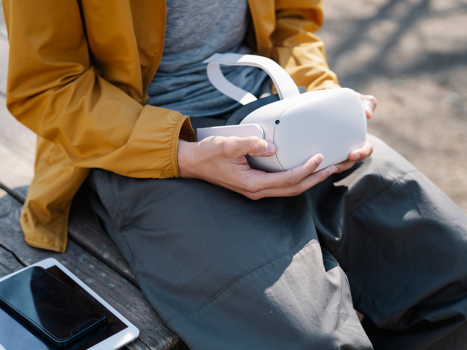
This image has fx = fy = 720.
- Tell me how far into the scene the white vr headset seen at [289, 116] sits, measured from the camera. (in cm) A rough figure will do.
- 81cm
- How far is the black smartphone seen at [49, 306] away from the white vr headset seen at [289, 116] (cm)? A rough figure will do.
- 36cm
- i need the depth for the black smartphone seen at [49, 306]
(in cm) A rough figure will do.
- 85cm
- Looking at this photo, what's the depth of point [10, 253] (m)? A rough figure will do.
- 0.96m
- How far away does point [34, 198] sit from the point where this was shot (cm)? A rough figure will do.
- 95cm
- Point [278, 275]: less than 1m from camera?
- Yes
